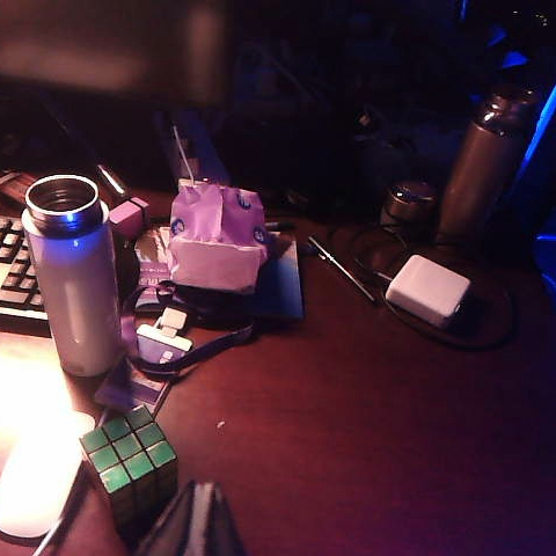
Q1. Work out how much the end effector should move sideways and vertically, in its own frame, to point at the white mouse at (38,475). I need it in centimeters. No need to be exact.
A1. left by 17 cm, down by 27 cm

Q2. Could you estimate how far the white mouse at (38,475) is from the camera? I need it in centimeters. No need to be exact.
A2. 43 cm

